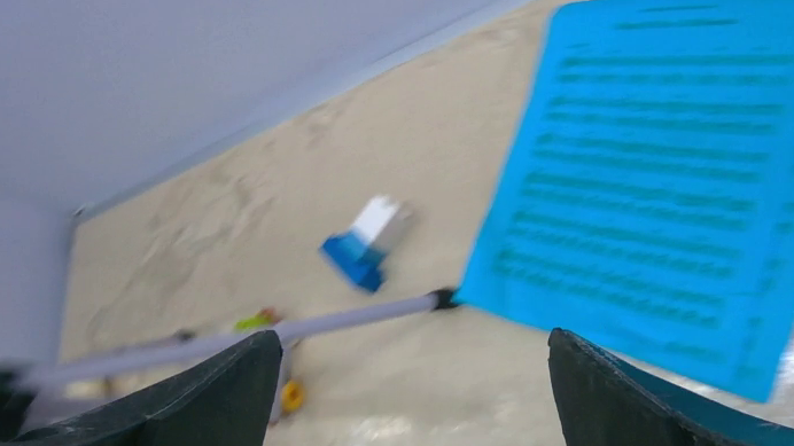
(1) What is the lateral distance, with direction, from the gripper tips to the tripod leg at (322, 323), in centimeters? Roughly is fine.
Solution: Left: 7 centimeters.
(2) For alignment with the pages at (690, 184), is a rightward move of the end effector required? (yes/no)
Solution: Yes.
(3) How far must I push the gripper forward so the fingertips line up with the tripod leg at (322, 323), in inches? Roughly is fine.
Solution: 6 inches.
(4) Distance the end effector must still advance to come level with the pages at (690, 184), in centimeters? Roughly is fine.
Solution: 22 centimeters.
